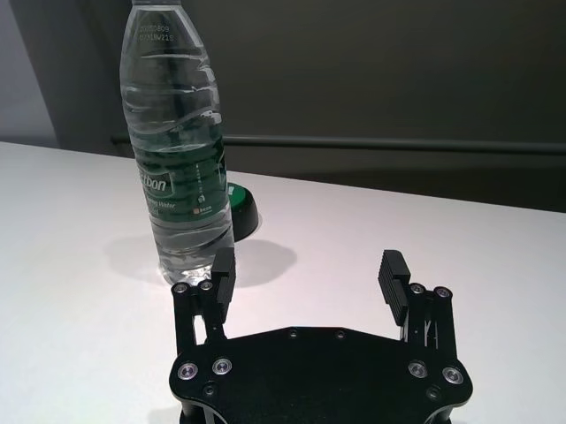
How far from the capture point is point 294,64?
807 millimetres

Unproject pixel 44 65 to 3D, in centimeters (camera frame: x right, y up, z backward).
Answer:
(-38.4, 24.0, -55.1)

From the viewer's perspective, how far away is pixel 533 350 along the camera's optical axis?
231 millimetres

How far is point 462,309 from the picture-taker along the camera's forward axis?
264 millimetres

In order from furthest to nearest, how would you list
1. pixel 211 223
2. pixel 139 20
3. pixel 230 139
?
pixel 230 139
pixel 211 223
pixel 139 20

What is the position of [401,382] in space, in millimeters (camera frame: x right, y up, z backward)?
(32, -46, -96)

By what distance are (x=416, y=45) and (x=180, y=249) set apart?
0.725 m

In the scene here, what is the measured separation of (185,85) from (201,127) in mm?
27

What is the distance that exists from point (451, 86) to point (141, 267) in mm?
768

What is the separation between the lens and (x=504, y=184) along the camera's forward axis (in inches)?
34.41

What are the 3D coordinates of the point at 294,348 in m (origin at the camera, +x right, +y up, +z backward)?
(0.003, -0.040, -0.105)

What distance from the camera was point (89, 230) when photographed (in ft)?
1.190

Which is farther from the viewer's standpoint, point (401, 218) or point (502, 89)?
point (502, 89)

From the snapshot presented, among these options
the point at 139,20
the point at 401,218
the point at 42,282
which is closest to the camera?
the point at 139,20

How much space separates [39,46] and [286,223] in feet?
1.643

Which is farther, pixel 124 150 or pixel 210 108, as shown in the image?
pixel 124 150

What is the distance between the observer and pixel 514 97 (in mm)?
772

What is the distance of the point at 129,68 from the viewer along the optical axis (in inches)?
8.11

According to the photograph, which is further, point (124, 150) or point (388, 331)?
point (124, 150)

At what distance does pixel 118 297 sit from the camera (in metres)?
0.277

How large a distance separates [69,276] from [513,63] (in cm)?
89.0

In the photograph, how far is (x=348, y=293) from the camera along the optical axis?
28.0 centimetres

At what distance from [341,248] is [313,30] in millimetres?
615
